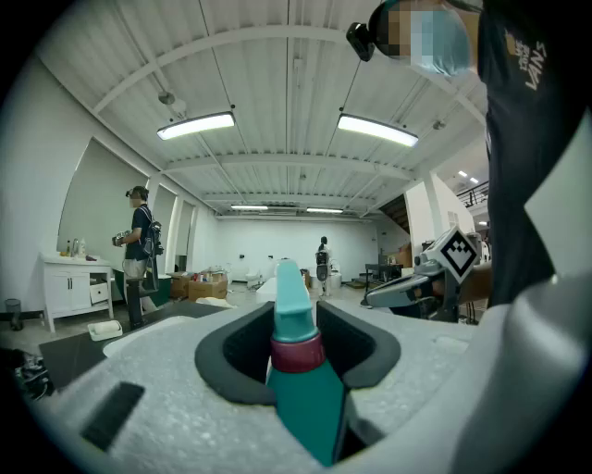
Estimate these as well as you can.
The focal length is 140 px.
[INFO] larger camera distance point x=352, y=279 or point x=269, y=178: point x=352, y=279
[INFO] larger camera distance point x=402, y=157 or point x=325, y=199: point x=325, y=199
[INFO] lens-to-point x=270, y=175 distance (meters): 3.1
[INFO] point x=299, y=178 z-depth (meters): 3.2
[INFO] camera-to-point x=238, y=183 distance (meters): 3.4
[INFO] dist point x=325, y=199 to point x=269, y=178 (meters): 1.8
